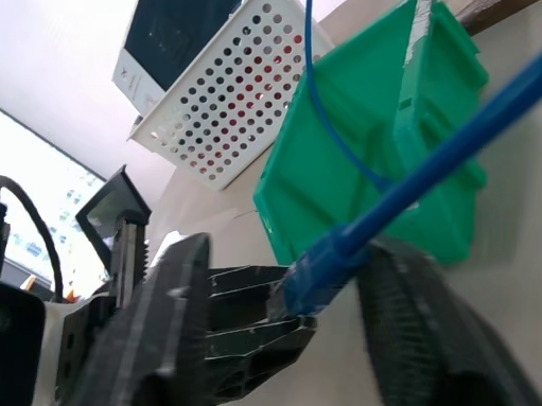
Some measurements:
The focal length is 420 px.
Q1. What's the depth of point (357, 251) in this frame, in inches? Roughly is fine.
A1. 3

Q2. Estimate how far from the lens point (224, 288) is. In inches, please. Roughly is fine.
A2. 7

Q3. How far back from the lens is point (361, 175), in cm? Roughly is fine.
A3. 30

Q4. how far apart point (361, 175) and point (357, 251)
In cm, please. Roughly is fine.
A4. 22

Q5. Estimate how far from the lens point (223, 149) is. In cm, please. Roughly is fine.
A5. 50

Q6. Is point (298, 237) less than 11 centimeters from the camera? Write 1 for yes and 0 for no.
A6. 0

